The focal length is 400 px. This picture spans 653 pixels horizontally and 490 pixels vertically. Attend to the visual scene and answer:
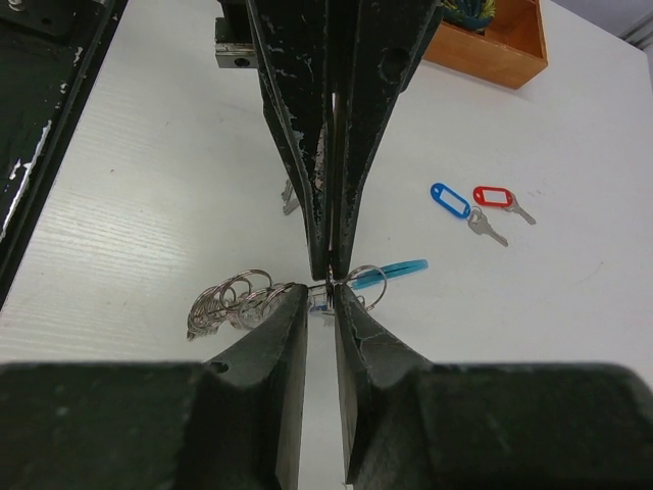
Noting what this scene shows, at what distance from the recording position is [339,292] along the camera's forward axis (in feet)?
0.440

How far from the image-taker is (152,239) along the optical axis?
0.955 feet

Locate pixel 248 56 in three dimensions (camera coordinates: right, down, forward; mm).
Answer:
(-30, -73, 153)

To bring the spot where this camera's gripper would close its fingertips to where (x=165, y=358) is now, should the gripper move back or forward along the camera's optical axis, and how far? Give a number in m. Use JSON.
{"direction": "forward", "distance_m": 0.124}

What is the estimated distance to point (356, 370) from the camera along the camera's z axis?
2.87 inches

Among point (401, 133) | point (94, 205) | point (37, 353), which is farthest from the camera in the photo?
point (401, 133)

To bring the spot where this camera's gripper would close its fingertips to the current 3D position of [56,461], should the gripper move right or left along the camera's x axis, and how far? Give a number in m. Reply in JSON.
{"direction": "left", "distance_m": 0.019}

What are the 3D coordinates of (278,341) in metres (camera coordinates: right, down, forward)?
(-0.011, 0.022, 0.090)

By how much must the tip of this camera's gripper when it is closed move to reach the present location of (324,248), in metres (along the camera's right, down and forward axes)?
(0.001, -0.016, -0.009)

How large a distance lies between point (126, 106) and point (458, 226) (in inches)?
12.41

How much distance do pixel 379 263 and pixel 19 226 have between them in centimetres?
26.8

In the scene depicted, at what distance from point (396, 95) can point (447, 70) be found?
39.3 cm

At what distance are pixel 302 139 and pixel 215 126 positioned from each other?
0.793 ft

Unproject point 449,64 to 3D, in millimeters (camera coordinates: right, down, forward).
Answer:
(139, -205, 448)

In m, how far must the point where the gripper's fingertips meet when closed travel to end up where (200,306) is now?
0.169

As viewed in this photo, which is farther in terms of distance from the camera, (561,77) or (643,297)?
(561,77)

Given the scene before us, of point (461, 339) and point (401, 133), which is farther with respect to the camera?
point (401, 133)

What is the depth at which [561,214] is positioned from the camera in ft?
1.499

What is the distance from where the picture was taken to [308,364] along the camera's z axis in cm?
30.8

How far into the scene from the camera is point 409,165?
1.296 ft

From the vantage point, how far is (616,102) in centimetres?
56.1

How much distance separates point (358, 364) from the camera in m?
0.077

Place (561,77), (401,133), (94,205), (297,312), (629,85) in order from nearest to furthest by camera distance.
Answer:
(297,312), (94,205), (401,133), (561,77), (629,85)

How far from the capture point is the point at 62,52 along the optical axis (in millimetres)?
301

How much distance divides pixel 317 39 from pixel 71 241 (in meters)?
0.250

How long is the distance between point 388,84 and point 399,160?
0.292 m
